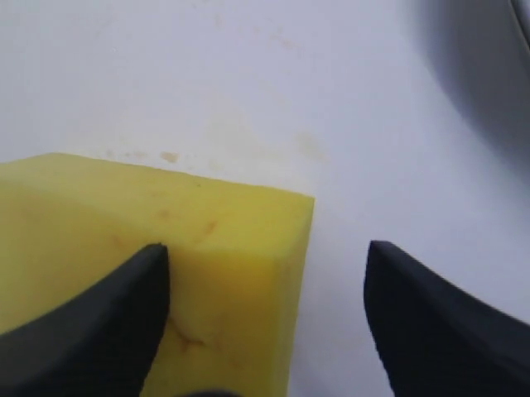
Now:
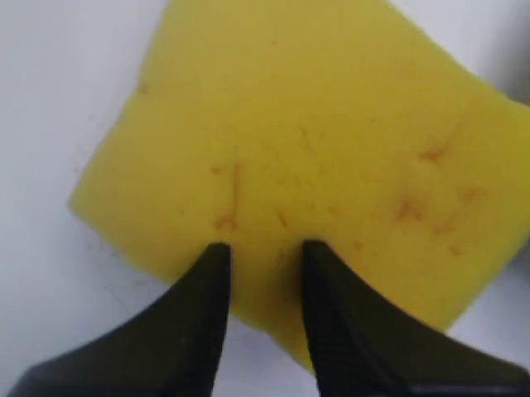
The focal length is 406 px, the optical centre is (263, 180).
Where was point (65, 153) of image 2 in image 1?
hidden
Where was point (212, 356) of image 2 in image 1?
on the gripper
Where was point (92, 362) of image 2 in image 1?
on the gripper
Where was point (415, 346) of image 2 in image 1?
on the gripper
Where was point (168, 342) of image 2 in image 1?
on the gripper
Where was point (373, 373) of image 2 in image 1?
on the gripper
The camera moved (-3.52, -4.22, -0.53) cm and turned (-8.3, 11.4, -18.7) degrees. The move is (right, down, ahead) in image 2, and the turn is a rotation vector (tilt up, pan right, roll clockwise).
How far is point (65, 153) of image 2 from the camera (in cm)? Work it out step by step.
Match in image 1: hidden, so can't triangulate
Estimated depth ≈ 17.4 cm
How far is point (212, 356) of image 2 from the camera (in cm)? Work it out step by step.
Match in image 1: it moves with the camera, so can't triangulate
Estimated depth ≈ 8.9 cm
